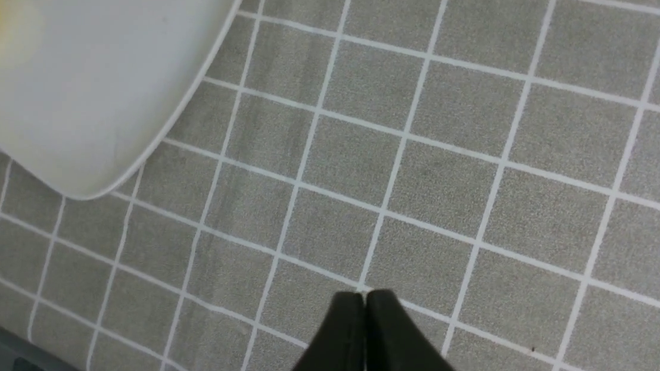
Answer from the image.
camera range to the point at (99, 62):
32.7 centimetres.
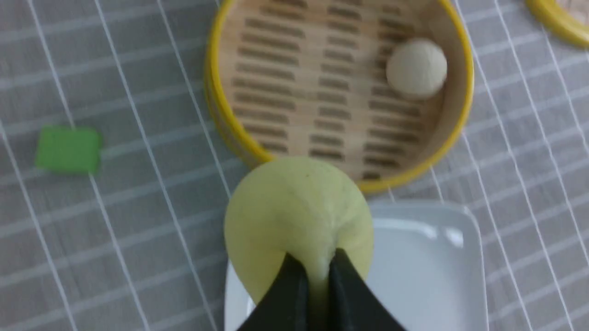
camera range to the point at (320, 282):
10.0 centimetres.
